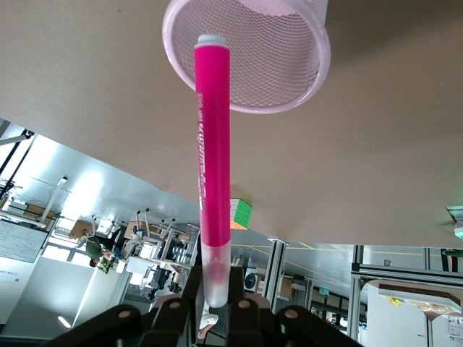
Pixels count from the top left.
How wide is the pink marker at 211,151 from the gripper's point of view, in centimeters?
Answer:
1.3
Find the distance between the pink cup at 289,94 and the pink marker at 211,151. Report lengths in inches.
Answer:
3.3
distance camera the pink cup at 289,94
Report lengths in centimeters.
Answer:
17.3
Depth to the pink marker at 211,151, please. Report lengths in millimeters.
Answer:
116
